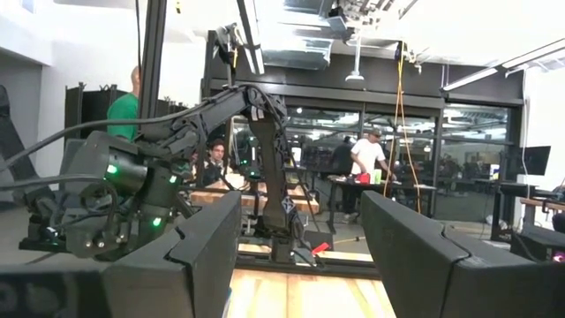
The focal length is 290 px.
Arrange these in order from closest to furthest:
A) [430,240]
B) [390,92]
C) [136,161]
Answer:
[430,240] < [136,161] < [390,92]

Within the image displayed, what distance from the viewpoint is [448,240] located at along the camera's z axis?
2.59 inches

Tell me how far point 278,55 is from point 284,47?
16.0 cm

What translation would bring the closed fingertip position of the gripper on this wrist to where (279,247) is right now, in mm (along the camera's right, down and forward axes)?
(-13, 201, 587)

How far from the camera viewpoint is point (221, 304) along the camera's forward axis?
0.082 meters

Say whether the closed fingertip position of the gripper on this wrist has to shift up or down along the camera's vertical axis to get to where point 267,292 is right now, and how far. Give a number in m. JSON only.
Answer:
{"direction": "down", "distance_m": 0.257}

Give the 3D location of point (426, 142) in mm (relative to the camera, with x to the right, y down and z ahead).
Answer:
(2228, -220, 4346)

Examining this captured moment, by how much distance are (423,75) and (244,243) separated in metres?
4.404

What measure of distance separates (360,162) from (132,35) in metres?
3.366

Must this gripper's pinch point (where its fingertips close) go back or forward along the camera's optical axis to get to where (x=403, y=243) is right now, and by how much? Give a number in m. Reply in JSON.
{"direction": "back", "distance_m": 0.033}

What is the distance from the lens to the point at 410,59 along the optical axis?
13.832ft

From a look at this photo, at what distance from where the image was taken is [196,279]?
6.4 cm

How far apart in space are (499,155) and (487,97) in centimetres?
90.4

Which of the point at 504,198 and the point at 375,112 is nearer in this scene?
the point at 504,198

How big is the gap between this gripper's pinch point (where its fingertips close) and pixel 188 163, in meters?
0.334

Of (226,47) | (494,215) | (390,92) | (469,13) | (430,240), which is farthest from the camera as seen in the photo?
(390,92)

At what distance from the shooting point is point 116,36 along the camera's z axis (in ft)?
11.989

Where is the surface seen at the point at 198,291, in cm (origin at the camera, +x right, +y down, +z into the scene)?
(-1.9, 3.1, 6.5)

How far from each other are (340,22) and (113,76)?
287.1 centimetres

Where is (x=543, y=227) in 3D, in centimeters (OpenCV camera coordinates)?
(275.4, 73.6, 297.1)

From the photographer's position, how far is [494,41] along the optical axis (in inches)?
146.20

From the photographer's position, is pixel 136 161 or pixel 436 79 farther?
pixel 436 79

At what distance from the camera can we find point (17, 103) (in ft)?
11.475

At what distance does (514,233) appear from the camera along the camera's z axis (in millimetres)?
2935

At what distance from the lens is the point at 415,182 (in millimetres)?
4309

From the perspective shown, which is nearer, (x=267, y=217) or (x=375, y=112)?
(x=267, y=217)

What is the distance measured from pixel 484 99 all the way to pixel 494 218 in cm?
184.0
